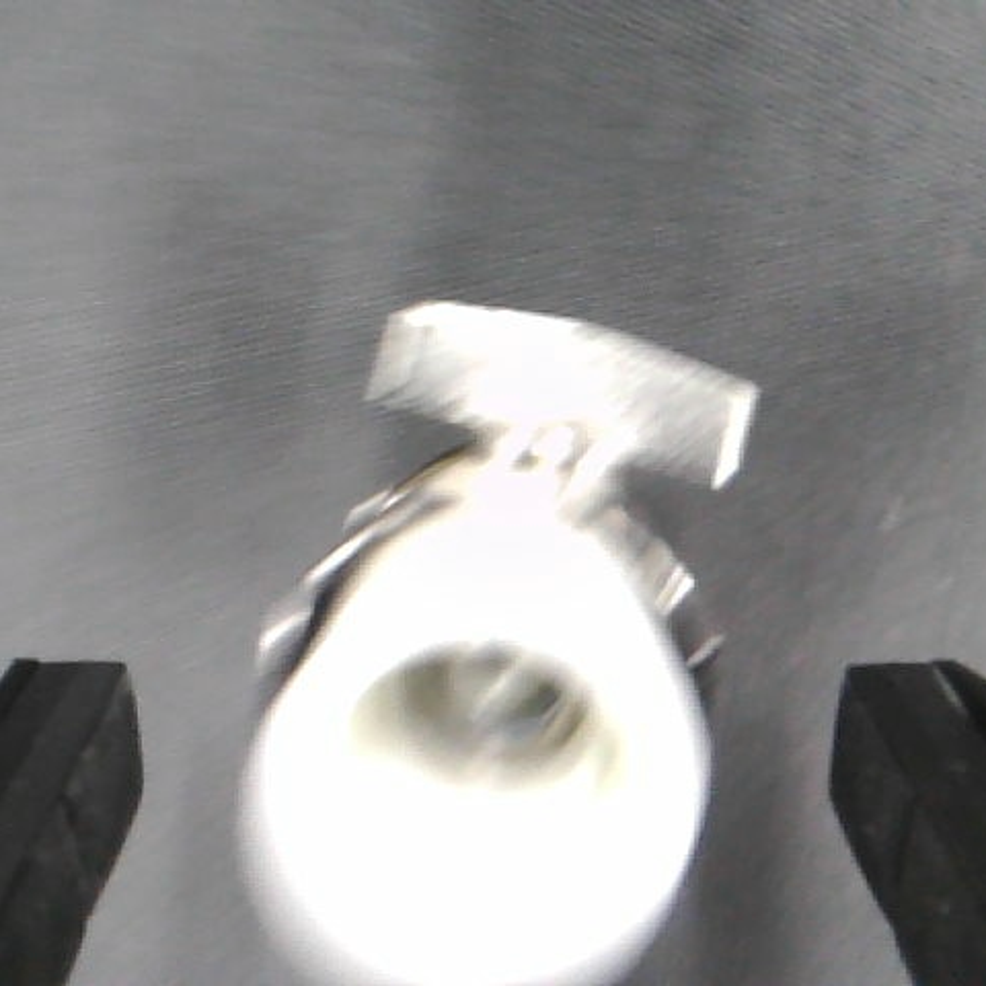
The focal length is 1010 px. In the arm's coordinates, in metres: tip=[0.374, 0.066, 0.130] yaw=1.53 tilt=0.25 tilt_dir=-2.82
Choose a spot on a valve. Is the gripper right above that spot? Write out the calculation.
Valve: at (489, 719)
Spot straight below the gripper: (495, 672)
Error right in the picture ≈ -0.003 m
Error up in the picture ≈ -0.025 m
Picture right, in the arm's axes = (cos(yaw), sin(yaw)) = (cos(1.53), sin(1.53)) = (0.041, 0.999)
Picture up, in the arm's axes = (-sin(yaw), cos(yaw)) = (-0.999, 0.041)
Move = error right · picture right + error up · picture up = -0.003 · (0.041, 0.999) + (-0.025) · (-0.999, 0.041) = (0.025, -0.004) m
Goal = tip + move = (0.374, 0.066) + (0.025, -0.004) = (0.399, 0.062) m
Length of the move = √(0.025² + (-0.004)²) = 0.025 m
Lined up (within 0.02 m)? 0.025 ≥ 0.02, so no
